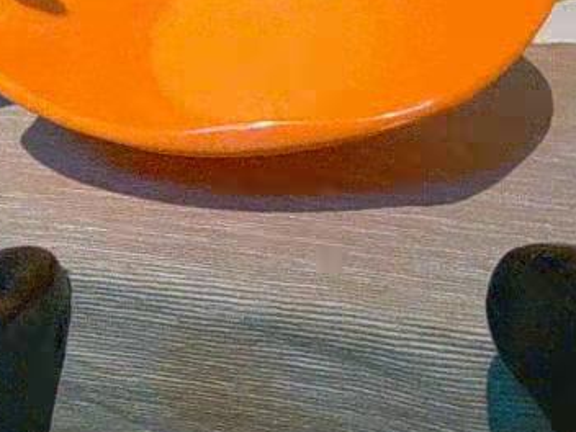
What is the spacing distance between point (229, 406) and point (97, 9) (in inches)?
6.19

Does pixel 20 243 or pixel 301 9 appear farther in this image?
pixel 301 9

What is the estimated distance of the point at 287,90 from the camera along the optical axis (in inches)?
8.43

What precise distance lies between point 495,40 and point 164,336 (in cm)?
11.4

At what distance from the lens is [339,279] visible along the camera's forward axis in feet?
0.503

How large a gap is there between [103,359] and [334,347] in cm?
5.6

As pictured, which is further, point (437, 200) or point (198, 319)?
point (437, 200)

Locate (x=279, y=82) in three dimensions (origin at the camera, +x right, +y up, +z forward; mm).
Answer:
(-4, 43, 218)

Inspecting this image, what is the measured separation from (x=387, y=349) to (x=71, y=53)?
147 mm

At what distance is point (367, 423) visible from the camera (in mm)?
145

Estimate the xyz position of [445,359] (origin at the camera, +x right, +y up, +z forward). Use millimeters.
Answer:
(31, -28, 135)

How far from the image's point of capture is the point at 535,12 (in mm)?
177

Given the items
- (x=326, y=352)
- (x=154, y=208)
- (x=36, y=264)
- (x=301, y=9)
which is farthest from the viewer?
(x=301, y=9)

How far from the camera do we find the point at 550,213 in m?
0.180

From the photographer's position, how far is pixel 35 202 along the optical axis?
18.6 cm

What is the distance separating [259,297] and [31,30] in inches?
5.32

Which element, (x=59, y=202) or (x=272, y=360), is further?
(x=59, y=202)

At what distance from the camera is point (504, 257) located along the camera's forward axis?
102 mm

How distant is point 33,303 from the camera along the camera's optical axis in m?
0.083

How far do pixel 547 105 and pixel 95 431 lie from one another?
19.1 centimetres

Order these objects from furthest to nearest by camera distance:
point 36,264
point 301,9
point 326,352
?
point 301,9 > point 326,352 > point 36,264

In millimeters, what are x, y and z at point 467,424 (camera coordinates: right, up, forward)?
(36, -42, 138)

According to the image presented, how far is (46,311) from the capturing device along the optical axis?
0.284ft
